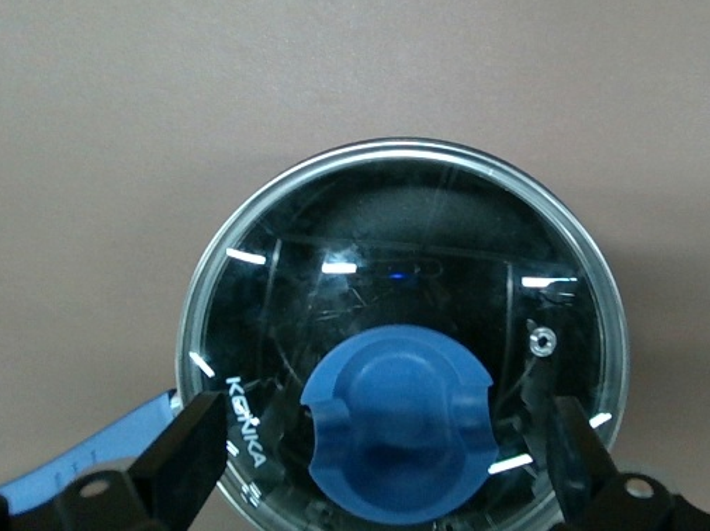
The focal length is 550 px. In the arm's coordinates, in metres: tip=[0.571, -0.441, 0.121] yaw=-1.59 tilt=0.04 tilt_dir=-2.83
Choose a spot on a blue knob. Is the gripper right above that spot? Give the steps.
Blue knob: at (395, 398)
Going straight down, the gripper lands at: (389, 405)
Offset right in the picture ~ 0.003 m
Offset up in the picture ~ 0.004 m
Picture right, in the arm's axes = (cos(yaw), sin(yaw)) = (cos(-1.59), sin(-1.59)) = (-0.019, -1.000)
Picture up, in the arm's axes = (-sin(yaw), cos(yaw)) = (1.000, -0.019)
Move = offset right * picture right + offset up * picture up = 0.003 * (-0.019, -1.000) + 0.004 * (1.000, -0.019) = (0.004, -0.003) m
Target = tip + move = (0.571, -0.441) + (0.004, -0.003) = (0.575, -0.444) m
Distance to move = sqrt(0.004**2 + (-0.003)**2) = 0.005 m
Lined up (within 0.02 m)? 0.005 < 0.02, so yes
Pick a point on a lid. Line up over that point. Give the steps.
Lid: at (426, 235)
Going straight down, the gripper lands at: (389, 405)
Offset right in the picture ~ 0.013 m
Offset up in the picture ~ 0.044 m
Picture right, in the arm's axes = (cos(yaw), sin(yaw)) = (cos(-1.59), sin(-1.59)) = (-0.019, -1.000)
Picture up, in the arm's axes = (-sin(yaw), cos(yaw)) = (1.000, -0.019)
Move = offset right * picture right + offset up * picture up = 0.013 * (-0.019, -1.000) + 0.044 * (1.000, -0.019) = (0.044, -0.014) m
Target = tip + move = (0.571, -0.441) + (0.044, -0.014) = (0.615, -0.455) m
Distance to move = sqrt(0.044**2 + (-0.014)**2) = 0.046 m
Lined up to begin with (within 0.02 m)? 0.046 >= 0.02, so no
